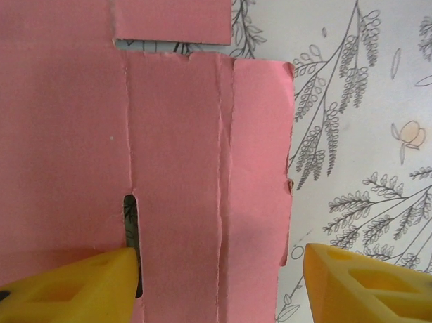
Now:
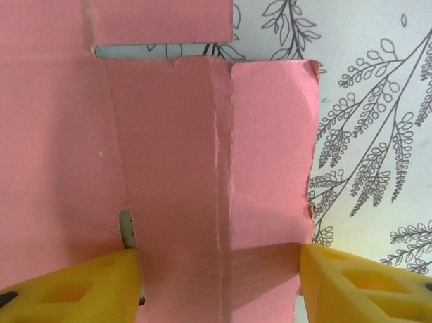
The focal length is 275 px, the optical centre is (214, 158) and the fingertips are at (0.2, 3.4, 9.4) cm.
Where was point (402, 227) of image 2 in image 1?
[337, 197]
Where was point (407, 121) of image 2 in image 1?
[333, 109]
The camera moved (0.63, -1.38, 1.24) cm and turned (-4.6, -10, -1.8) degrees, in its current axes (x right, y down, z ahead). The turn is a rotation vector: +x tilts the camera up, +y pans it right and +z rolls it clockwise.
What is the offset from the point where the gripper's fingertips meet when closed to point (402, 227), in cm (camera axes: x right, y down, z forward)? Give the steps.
In image 1: (337, 197)
Lens distortion: small
Without the rotation = (337, 197) rotated by (4.6, 10, 1.8) degrees = (398, 182)
Parallax in y = 182 - 227 = -45 px
Pixels from centre = 182 - 158 = 24 px
Depth = (focal length * move down - pixels from centre * move ahead) / parallax = (275 * (-1.38) - 24 * 1.24) / (-45) = (-379.5 - 29.76) / (-45) = -409.26 / (-45) = 9.1 cm
Right of the camera = (x - centre x) * depth / focal length = (402 - 214) * 9.1 / 275 = 6.2 cm
Down from the camera = (y - centre y) * depth / focal length = (227 - 158) * 9.1 / 275 = 2.3 cm
Offset = (right, down, depth) - fingertips = (6.2, 2.3, 9.1) - (0.2, 3.4, 9.4) = (6.0, -1.1, -0.3) cm
Between the fingers? no
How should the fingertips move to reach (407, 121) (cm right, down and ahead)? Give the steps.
In image 1: (333, 109)
Lens distortion: small
Without the rotation = (333, 109) rotated by (4.6, 10, 1.8) degrees = (400, 85)
Parallax in y = 85 - 121 = -36 px
Pixels from centre = 85 - 158 = -73 px
Depth = (focal length * move down - pixels from centre * move ahead) / parallax = (275 * (-1.38) - (-73) * 1.24) / (-36) = (-379.5 - (-90.52)) / (-36) = -288.98 / (-36) = 8.0 cm
Right of the camera = (x - centre x) * depth / focal length = (407 - 214) * 8.0 / 275 = 5.6 cm
Down from the camera = (y - centre y) * depth / focal length = (121 - 158) * 8.0 / 275 = -1.1 cm
Offset = (right, down, depth) - fingertips = (5.6, -1.1, 8.0) - (0.2, 3.4, 9.4) = (5.4, -4.5, -1.4) cm
Between the fingers? no
